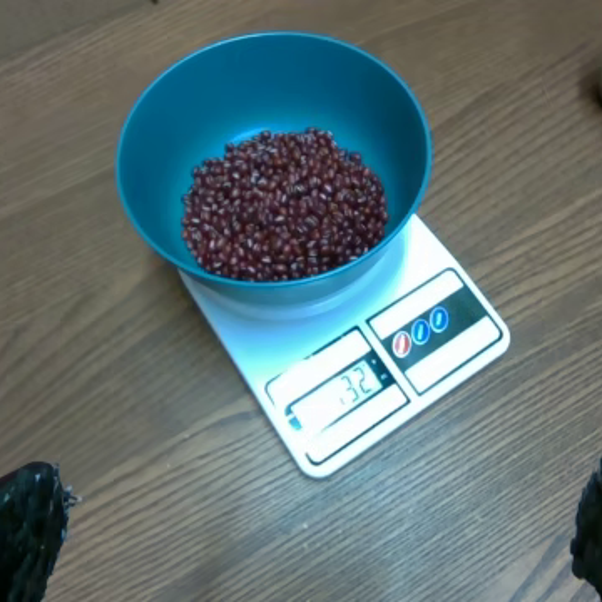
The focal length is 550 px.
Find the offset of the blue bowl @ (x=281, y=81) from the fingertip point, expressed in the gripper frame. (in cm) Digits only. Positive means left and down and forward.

[+3, -5, +30]

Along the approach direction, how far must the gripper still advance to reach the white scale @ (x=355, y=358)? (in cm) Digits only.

21

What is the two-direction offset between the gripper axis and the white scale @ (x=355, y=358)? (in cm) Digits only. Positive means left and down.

[-2, +10]

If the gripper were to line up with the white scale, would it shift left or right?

right

